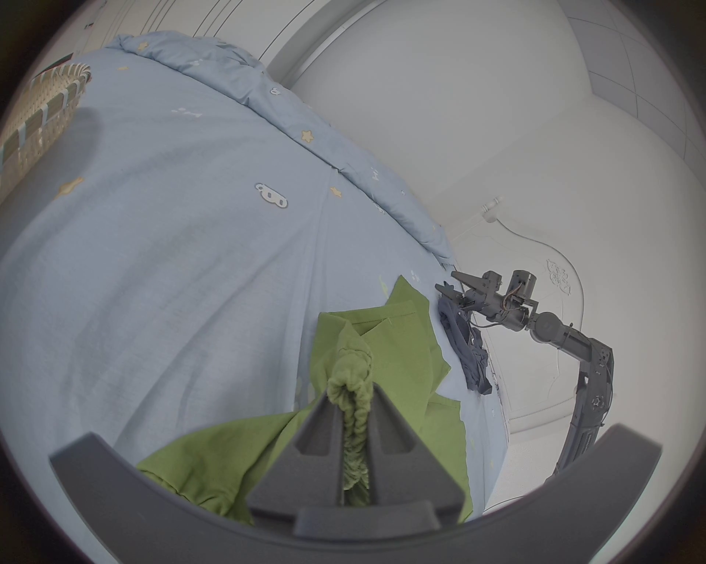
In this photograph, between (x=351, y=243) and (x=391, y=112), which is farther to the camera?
(x=391, y=112)

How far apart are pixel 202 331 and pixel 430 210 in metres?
1.892

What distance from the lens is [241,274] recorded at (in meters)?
0.158

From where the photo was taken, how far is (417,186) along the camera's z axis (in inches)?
63.46

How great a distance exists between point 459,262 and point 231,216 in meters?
1.356

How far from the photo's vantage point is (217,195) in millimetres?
171

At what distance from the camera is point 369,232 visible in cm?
42.2

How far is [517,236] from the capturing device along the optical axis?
94.8 centimetres

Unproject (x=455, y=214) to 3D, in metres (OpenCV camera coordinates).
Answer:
(0.854, -0.571, 1.422)

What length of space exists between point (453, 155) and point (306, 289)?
72.70 inches

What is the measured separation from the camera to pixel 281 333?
162mm

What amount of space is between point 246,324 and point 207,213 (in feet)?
0.391

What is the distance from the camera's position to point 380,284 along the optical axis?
1.128 feet

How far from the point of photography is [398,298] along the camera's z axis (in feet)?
1.170

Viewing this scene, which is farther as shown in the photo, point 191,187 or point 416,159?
point 416,159

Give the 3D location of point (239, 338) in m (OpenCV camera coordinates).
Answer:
(-0.089, 0.044, 0.132)

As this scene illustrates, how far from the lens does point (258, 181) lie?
0.232 m

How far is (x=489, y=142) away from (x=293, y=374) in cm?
209.2

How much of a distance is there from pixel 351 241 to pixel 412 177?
1.573m

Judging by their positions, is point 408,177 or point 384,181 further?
point 408,177

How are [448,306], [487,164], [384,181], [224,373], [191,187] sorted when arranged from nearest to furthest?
[224,373], [191,187], [448,306], [384,181], [487,164]

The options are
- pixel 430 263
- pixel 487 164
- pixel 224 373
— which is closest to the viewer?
pixel 224 373

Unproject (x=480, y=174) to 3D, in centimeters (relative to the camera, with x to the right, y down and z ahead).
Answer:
(112.8, -95.8, 135.1)
